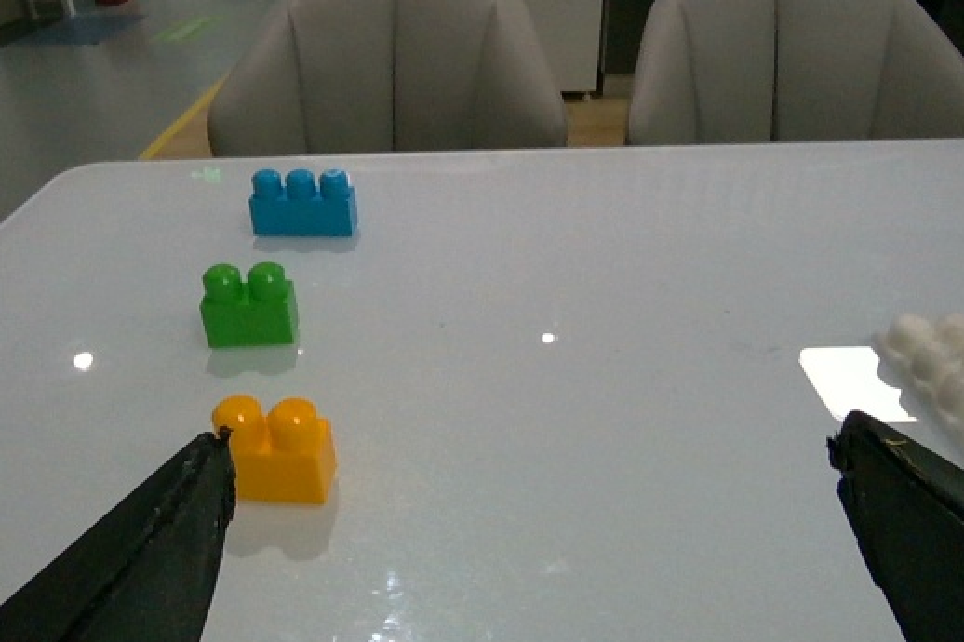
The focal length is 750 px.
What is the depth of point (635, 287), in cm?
61.7
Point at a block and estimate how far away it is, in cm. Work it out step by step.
Pixel: (300, 207)
Endpoints: (250, 202), (354, 202)
Size in the image = 354 - 250 = 104 px
True size ≈ 9.7 cm
Distance = focal length * true size / size in the image = 750 * 9.7 / 104 = 70.0 cm
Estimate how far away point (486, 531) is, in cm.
40.2
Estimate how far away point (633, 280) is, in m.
0.63
